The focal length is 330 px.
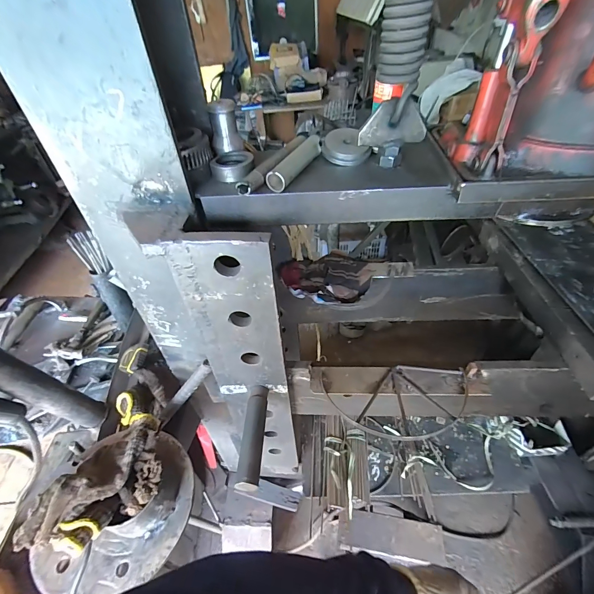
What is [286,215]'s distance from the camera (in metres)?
0.433

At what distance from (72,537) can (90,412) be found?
0.809 feet

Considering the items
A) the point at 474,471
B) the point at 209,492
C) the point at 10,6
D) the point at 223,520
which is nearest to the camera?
the point at 10,6

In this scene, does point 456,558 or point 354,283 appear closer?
point 354,283

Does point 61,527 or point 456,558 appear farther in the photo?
point 456,558

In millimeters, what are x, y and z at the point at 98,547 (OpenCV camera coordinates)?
(-298, 377, 495)

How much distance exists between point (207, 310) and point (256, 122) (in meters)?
2.493

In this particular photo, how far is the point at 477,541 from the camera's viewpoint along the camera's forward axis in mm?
1141

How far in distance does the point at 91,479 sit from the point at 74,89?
18.71 inches

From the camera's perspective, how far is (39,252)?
233.2 centimetres

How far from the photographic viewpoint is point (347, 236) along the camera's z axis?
2083mm

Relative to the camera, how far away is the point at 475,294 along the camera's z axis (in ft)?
2.535

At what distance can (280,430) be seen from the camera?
0.721m

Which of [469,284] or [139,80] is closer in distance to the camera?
[139,80]

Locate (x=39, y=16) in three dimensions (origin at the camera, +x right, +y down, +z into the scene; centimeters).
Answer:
(-23.1, -25.2, 29.6)

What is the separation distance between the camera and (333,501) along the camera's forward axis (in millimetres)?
889

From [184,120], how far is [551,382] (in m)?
0.738

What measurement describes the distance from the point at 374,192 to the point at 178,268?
0.847 ft

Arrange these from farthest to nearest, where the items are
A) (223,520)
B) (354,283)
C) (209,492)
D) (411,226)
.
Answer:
(411,226) → (209,492) → (223,520) → (354,283)

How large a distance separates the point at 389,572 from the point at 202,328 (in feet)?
1.196

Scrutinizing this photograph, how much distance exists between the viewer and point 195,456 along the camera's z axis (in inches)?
51.34

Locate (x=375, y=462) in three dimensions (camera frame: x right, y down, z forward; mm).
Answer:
(230, 487, 967)

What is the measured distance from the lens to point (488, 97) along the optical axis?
1.171ft
